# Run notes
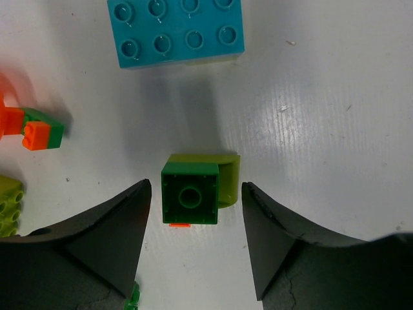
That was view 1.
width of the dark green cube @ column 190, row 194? 3.0 centimeters
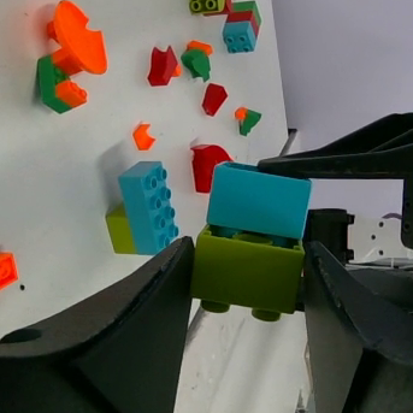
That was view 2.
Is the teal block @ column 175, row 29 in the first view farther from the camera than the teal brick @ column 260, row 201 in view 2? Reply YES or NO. NO
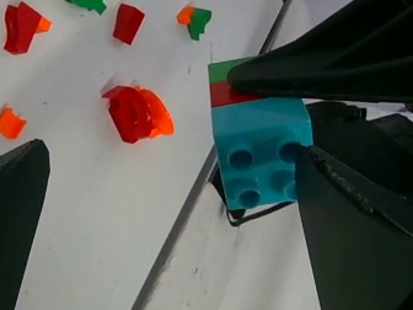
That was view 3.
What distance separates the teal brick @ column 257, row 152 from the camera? 15.5 centimeters
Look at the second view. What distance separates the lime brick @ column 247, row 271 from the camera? 14.0 centimeters
